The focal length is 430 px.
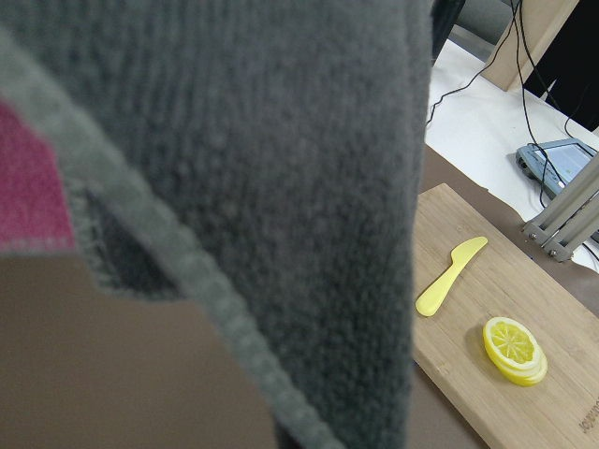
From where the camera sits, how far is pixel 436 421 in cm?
40.2

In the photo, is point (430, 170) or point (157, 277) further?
point (430, 170)

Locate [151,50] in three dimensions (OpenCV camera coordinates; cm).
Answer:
(-2.6, -3.0, 7.5)

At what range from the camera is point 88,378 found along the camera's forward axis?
355 mm

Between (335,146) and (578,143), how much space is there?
114.4 centimetres

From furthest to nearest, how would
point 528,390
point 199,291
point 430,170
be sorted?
point 430,170, point 528,390, point 199,291

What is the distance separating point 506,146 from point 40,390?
99.5 cm

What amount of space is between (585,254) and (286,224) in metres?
0.88

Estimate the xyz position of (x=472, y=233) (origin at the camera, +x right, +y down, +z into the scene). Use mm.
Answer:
(226, 14, 570)

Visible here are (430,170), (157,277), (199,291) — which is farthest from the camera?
(430,170)

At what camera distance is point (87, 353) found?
0.37 meters

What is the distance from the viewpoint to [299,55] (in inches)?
3.59

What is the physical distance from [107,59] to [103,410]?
0.35 m

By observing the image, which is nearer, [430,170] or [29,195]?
[29,195]

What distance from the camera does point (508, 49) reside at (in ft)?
3.75

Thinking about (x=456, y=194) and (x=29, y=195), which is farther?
(x=456, y=194)

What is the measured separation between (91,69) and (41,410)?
1.158 ft

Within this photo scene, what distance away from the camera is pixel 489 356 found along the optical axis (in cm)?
43.3

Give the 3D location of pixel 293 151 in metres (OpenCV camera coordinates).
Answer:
(-0.001, -0.015, 0.089)

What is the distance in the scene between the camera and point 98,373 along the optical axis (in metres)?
0.36

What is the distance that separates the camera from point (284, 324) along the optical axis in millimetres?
90

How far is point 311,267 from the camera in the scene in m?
0.09

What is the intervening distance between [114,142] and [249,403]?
0.34 m
